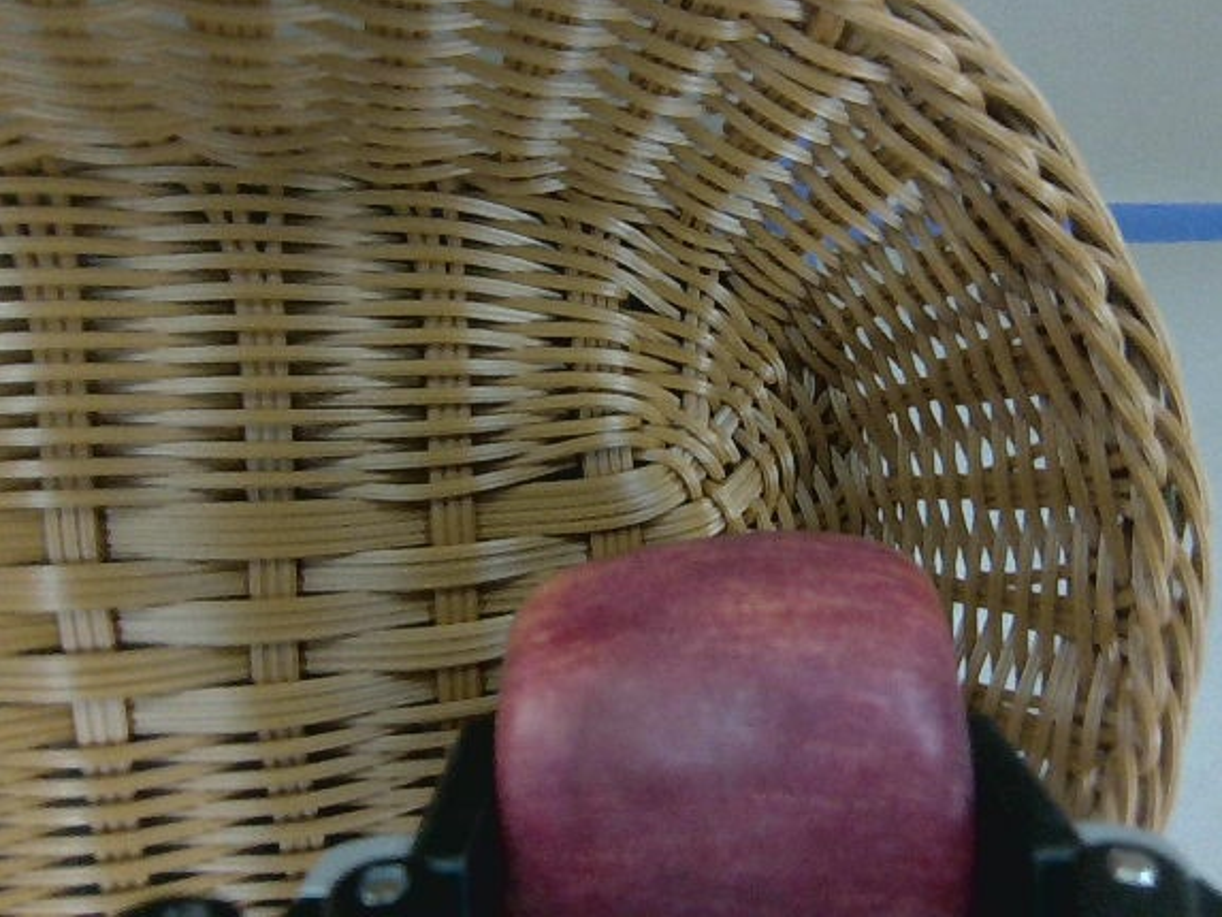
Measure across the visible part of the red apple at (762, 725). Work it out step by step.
Real size ≈ 6.4 cm
Opposite edges: (497, 725), (965, 725)
Size in pixels = 965 - 497 = 468 px
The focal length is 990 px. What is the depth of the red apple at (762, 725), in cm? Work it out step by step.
Distance from the camera = focal length × real size / size in pixels = 990 × 6.4 / 468 = 13.5 cm
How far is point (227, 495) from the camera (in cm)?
18.9
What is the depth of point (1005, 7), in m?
0.24
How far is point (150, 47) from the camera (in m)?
0.16
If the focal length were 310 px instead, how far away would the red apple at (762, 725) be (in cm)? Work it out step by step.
Distance from the camera = focal length × real size / size in pixels = 310 × 6.4 / 468 = 4.2 cm
